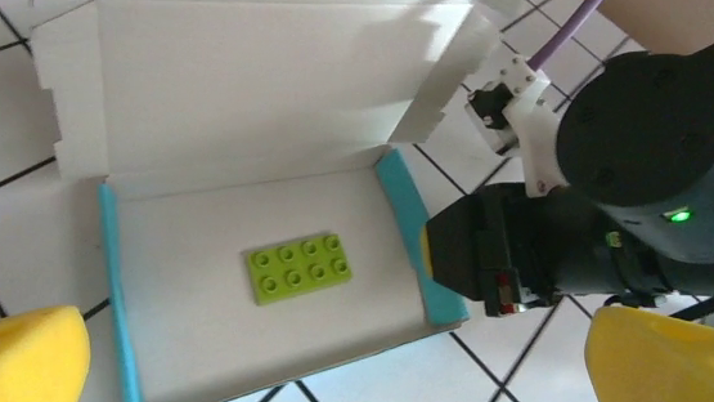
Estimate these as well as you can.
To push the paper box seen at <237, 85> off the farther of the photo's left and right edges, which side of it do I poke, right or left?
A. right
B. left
B.
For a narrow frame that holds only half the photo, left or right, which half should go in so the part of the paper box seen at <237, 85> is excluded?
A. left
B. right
B.
